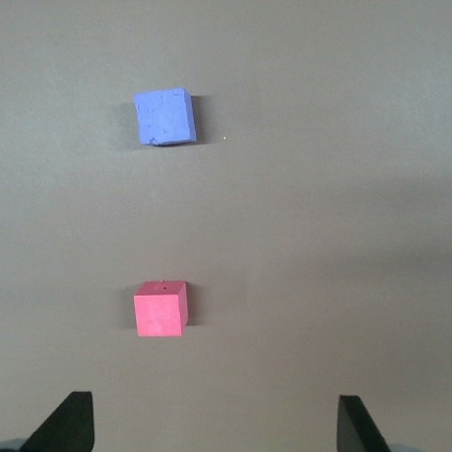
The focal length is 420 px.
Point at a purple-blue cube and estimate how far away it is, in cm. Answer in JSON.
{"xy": [164, 111], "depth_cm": 48.7}
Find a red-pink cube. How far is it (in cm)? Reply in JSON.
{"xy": [161, 310], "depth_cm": 55.0}
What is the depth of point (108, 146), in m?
0.555
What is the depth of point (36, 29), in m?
0.521
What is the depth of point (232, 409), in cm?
65.0
